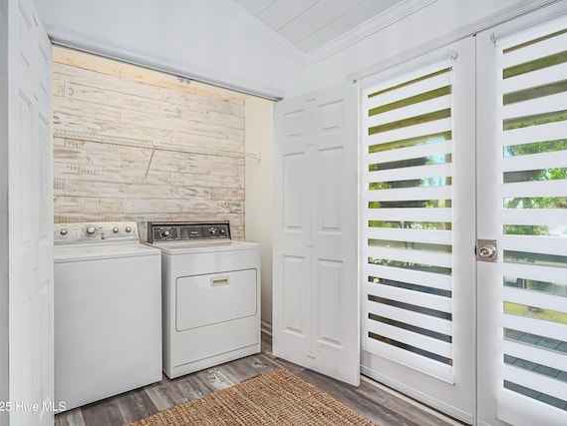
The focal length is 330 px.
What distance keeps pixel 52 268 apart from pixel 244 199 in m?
2.17

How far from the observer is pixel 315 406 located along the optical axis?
2034mm

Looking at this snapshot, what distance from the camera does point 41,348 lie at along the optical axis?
1560mm

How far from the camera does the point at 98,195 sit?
9.33 feet

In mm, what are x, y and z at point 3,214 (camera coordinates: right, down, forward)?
(-894, 6, 1081)

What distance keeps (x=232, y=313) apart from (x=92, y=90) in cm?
221

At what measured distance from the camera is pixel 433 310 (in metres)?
1.97

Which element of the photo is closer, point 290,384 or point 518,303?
point 518,303

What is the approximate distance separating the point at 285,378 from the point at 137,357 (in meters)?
1.04

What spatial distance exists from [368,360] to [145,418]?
1.49m

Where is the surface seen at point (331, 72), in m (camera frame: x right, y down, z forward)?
(0.39, -1.13, 2.63)

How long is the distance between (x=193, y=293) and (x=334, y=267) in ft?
3.52

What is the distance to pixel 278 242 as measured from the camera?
2.75m

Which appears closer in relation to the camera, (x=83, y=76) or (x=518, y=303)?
(x=518, y=303)

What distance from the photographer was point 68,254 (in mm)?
2088

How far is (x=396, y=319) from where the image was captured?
215cm

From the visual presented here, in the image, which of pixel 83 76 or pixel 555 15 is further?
pixel 83 76

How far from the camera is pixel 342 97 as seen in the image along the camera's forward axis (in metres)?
2.32

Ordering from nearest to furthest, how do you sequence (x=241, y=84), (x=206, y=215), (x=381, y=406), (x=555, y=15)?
(x=555, y=15) → (x=381, y=406) → (x=241, y=84) → (x=206, y=215)

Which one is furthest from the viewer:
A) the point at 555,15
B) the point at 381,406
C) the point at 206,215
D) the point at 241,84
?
the point at 206,215

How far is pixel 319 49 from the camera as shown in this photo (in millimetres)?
2687

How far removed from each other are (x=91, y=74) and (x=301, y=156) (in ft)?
6.26

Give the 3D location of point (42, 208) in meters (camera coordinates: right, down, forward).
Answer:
(-1.16, -0.02, 1.62)
